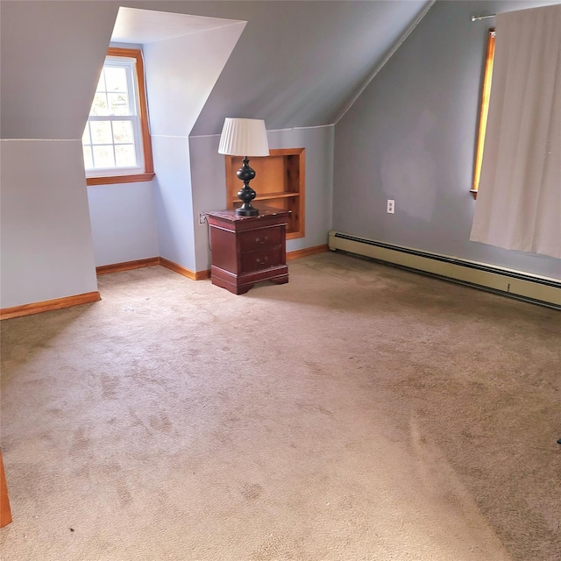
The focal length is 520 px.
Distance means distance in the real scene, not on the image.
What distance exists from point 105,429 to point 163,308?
144cm

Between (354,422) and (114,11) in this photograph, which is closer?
(354,422)

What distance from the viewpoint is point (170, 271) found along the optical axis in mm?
4453

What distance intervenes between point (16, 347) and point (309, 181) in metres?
2.84

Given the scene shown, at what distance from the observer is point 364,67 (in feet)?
13.5

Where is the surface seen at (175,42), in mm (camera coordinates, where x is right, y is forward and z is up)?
(-758, 3730, 1722)

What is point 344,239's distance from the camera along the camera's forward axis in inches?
192

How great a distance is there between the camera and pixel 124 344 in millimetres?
3010

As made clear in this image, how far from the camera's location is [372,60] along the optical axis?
13.4 feet

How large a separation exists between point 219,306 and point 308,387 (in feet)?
4.20

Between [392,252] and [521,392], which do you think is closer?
[521,392]

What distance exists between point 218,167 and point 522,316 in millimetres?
2489

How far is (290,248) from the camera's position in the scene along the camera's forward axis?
188 inches

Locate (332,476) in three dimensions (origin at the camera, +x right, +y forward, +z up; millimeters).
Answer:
(191, 1888, -717)

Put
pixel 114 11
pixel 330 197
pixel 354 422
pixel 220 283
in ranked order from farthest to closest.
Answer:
pixel 330 197 > pixel 220 283 > pixel 114 11 > pixel 354 422

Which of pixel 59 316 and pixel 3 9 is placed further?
pixel 59 316

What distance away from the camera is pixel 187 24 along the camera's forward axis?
3.24 metres

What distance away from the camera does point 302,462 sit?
1965 mm

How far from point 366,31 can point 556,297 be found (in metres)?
2.25

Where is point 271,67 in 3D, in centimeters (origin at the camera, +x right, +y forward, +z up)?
(-6, 360, 149)

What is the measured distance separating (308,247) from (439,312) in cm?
176

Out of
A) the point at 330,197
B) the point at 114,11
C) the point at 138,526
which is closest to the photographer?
the point at 138,526

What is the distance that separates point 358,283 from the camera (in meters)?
4.06
